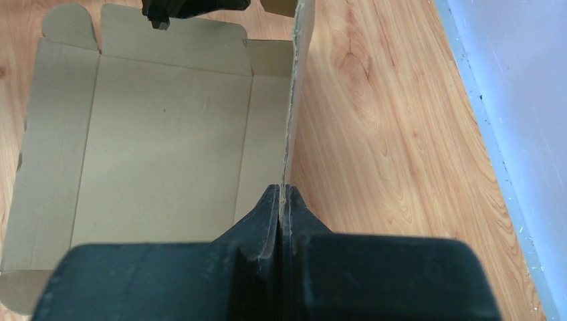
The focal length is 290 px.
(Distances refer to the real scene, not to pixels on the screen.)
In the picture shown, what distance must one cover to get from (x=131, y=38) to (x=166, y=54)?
4.2 centimetres

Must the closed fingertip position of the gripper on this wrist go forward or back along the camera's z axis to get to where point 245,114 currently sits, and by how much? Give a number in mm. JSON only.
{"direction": "forward", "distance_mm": 210}

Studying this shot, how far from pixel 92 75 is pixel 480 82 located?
0.533 m

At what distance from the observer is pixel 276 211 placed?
105mm

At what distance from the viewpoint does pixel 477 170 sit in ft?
1.305

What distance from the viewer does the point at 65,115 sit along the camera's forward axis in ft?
1.091

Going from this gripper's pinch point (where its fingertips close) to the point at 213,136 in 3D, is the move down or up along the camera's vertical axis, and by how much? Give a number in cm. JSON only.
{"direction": "up", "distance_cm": 4.6}

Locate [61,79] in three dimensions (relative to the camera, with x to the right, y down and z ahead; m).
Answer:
(-0.258, -0.093, 0.335)

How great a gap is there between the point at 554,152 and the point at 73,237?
1.910 ft

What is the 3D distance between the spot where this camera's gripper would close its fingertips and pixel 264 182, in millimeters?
205

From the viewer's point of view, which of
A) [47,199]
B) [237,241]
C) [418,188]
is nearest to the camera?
[237,241]

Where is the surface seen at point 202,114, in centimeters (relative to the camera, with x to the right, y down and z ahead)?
(-9.6, -5.5, 35.3)

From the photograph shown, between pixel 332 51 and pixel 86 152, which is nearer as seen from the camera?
pixel 86 152

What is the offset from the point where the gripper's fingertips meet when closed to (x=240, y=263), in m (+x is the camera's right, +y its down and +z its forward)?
(0.000, -0.003, -0.109)

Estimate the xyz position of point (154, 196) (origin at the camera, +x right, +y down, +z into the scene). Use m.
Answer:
(-0.148, 0.045, 0.336)

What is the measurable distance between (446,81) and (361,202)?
8.60 inches

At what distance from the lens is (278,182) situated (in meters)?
0.358

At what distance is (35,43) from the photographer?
35.3cm

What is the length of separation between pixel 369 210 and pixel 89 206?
1.112 ft

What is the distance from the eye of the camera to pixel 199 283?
1.23 inches

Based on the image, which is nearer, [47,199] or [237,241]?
[237,241]

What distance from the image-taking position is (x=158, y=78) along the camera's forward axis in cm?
34.9

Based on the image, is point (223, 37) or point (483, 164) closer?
point (223, 37)

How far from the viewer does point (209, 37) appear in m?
0.339

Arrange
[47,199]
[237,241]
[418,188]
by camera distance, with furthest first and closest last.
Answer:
[418,188]
[47,199]
[237,241]

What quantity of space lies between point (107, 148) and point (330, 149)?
0.273 m

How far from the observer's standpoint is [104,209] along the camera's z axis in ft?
1.073
